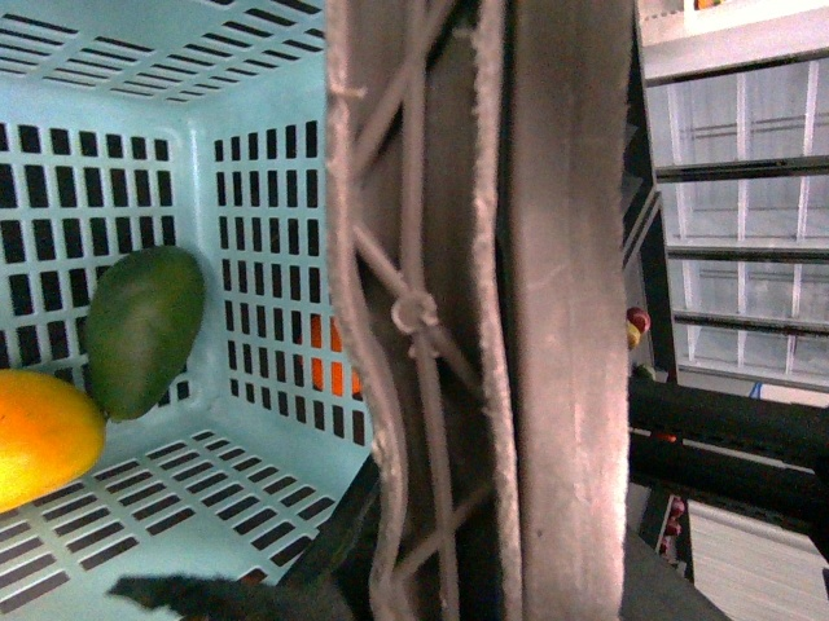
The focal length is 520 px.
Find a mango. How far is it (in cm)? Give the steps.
Position in the image: (39, 434)
Edge pixels: (53, 377), (53, 492)
Apparent span = 492 − 377 = 115 px
Real span ≈ 5.5 cm
Depth = focal length × real span / apparent span = 520 × 5.5 / 115 = 24.9 cm
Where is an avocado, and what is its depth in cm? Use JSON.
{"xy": [140, 330], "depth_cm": 27.5}
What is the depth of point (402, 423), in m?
0.079
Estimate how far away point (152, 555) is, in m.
0.243
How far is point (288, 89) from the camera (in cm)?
27.4
